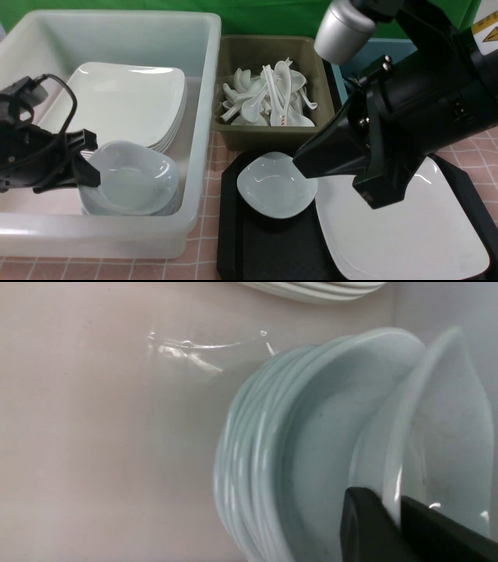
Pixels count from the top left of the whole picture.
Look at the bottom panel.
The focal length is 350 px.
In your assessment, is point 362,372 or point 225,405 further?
point 225,405

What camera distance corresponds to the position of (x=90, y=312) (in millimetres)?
179

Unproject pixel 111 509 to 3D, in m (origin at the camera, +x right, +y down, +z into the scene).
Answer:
(-0.074, 0.044, 0.188)

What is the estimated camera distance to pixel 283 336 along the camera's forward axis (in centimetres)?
22.9

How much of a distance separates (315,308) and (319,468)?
13.2 cm

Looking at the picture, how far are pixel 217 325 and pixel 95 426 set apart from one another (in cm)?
9.0

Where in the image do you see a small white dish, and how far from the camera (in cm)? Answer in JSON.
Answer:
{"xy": [440, 430], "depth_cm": 17.2}

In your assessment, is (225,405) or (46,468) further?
(225,405)

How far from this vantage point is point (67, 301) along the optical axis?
0.175 m

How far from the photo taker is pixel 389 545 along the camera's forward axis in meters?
0.085

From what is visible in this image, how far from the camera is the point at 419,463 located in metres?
0.174

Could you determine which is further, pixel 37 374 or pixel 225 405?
pixel 225 405

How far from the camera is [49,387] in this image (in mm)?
173

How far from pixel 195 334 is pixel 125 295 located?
42 millimetres

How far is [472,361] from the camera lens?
0.211 m

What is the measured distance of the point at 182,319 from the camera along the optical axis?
20.0cm

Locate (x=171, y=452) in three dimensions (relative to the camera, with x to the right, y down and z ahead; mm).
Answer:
(-45, 15, 200)

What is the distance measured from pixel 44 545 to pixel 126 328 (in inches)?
4.63
